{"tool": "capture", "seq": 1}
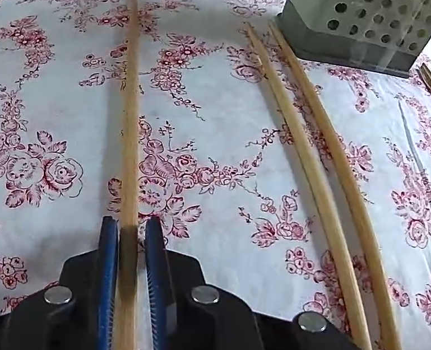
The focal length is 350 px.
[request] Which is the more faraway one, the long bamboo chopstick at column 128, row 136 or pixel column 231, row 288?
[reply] the long bamboo chopstick at column 128, row 136
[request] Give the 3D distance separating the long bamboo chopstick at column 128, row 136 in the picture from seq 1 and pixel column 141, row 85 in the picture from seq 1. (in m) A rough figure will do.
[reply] 0.04 meters
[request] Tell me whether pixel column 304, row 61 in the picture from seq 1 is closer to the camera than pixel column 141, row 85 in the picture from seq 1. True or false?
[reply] false
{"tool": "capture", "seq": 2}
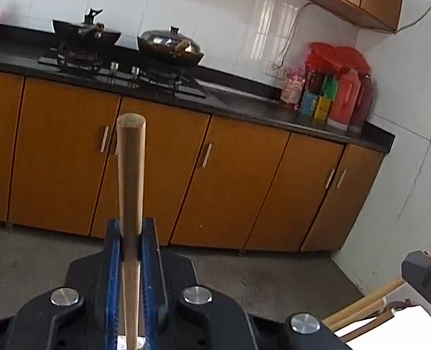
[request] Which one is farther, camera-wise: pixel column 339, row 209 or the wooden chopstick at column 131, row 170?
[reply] pixel column 339, row 209
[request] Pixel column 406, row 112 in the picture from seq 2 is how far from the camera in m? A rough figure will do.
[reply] 1.75 meters
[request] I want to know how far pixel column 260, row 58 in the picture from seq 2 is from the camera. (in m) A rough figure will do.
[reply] 1.94 meters
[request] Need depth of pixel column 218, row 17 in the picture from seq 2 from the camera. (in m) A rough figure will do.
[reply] 1.75 meters
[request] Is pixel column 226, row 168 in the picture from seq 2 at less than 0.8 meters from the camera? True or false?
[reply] false
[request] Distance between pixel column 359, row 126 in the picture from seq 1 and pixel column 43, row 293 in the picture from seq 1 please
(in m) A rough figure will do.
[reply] 0.19 meters
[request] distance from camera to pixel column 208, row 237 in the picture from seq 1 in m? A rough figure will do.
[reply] 0.13 meters
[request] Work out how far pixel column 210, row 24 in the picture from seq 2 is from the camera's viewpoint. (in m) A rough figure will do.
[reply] 1.76 meters
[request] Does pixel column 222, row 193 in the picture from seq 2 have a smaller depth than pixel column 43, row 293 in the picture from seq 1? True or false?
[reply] false
